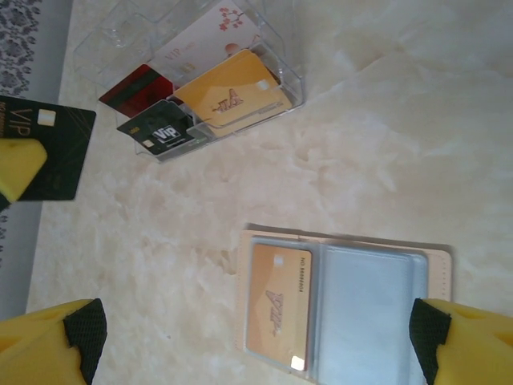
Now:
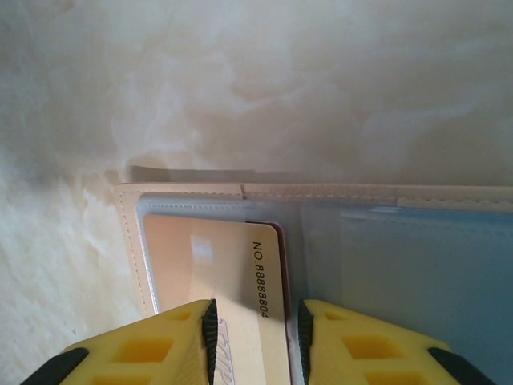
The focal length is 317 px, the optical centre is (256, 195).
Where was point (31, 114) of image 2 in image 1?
[188, 215]
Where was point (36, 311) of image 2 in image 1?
[144, 323]
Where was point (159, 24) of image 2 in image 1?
[263, 200]
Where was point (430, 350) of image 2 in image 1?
on the gripper
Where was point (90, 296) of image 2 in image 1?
[189, 314]
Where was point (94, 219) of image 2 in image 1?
[207, 272]
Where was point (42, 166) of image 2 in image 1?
[184, 240]
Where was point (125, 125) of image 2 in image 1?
[238, 232]
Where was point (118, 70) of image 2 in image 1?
[241, 210]
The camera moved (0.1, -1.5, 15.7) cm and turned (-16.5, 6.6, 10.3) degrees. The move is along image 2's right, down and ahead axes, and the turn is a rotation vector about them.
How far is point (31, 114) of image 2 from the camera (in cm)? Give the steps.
Match in image 1: (188, 215)
Lens distortion: small
With the camera's turn undone = (188, 215) rotated by (16.5, -6.6, -10.3) degrees = (143, 138)
Parallax in x = 143 - 31 = 112 px
Pixels from centre = 143 - 256 = -113 px
Depth = (focal length * move right - pixels from centre * move ahead) / parallax = (317 * 0.1 - (-113) * 15.7) / 112 = (31.7 - (-1774.1)) / 112 = 1805.8 / 112 = 16.1 cm
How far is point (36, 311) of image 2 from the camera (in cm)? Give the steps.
Match in image 1: (144, 323)
Lens distortion: small
With the camera's turn undone = (144, 323) rotated by (16.5, -6.6, -10.3) degrees = (128, 249)
Parallax in x = 128 - 36 = 92 px
Pixels from centre = 128 - 256 = -128 px
Depth = (focal length * move right - pixels from centre * move ahead) / parallax = (317 * 0.1 - (-128) * 15.7) / 92 = (31.7 - (-2009.6)) / 92 = 2041.3 / 92 = 22.2 cm
